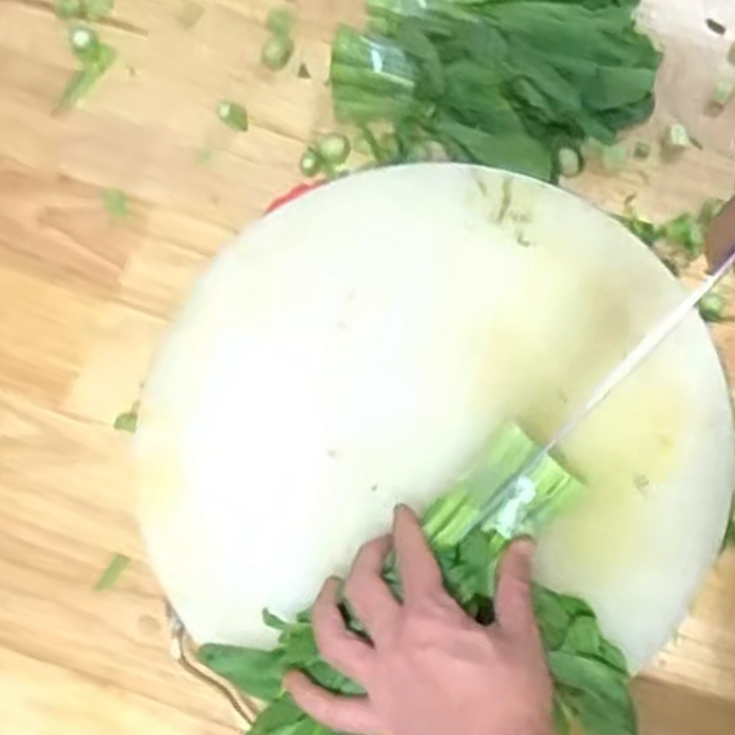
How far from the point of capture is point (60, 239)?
71.0 centimetres

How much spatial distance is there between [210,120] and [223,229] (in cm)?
8.2

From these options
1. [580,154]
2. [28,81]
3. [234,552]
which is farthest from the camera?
[28,81]

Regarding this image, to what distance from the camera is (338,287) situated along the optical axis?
639mm

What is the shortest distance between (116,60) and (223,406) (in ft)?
0.958

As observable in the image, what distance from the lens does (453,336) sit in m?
0.621

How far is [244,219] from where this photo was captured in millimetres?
702

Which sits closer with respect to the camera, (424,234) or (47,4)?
(424,234)

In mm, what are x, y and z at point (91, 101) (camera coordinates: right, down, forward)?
(-195, -190, 737)

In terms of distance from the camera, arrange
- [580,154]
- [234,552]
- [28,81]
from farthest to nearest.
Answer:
1. [28,81]
2. [580,154]
3. [234,552]

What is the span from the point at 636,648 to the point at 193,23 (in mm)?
540

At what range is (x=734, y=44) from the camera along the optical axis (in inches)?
26.94

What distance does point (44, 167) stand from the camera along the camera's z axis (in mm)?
724

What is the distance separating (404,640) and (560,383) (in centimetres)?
19.8

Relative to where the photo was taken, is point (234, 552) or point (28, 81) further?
point (28, 81)

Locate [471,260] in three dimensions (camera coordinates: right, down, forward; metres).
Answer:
(0.069, -0.070, 0.630)

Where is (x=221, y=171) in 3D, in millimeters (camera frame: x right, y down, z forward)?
(-101, -138, 711)

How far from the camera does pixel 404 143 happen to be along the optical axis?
690 mm

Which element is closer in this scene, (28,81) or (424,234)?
(424,234)

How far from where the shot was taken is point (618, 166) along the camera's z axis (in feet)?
2.217

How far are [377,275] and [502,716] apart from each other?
30.0cm

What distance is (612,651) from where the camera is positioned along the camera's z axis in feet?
1.811

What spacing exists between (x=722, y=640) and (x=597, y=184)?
323 mm
